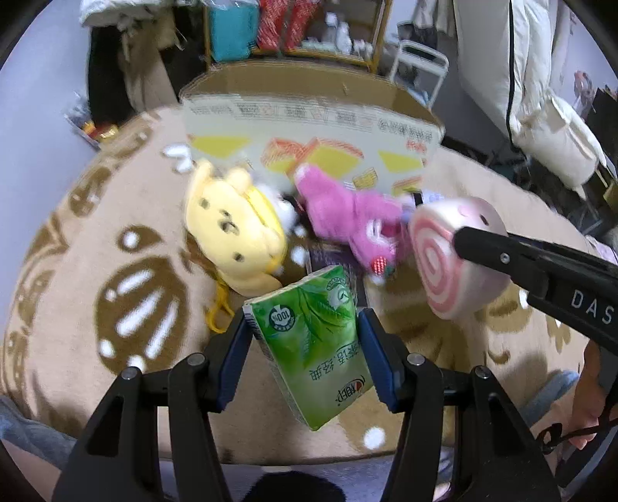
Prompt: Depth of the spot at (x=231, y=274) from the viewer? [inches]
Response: Maybe 7.1 inches.

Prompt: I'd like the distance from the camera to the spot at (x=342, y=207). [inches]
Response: 7.6 inches, roughly.

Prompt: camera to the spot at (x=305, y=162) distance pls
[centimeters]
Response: Maybe 21.8 centimeters.

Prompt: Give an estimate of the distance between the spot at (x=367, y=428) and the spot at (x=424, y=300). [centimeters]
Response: approx 13.4 centimeters

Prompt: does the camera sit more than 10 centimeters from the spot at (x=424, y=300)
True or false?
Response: true

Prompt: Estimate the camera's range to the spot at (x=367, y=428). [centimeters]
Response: Depth: 15.5 centimeters.

